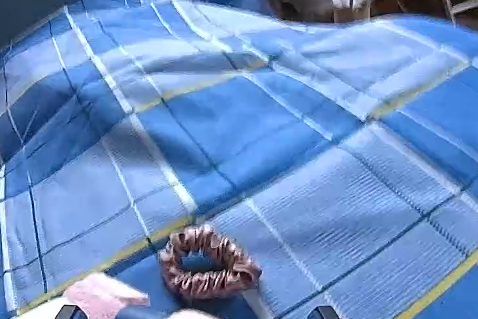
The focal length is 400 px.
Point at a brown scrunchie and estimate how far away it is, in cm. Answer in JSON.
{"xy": [236, 272], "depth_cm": 23.8}
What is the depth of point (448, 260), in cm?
21.7
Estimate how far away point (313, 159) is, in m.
0.311
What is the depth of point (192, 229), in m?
0.274
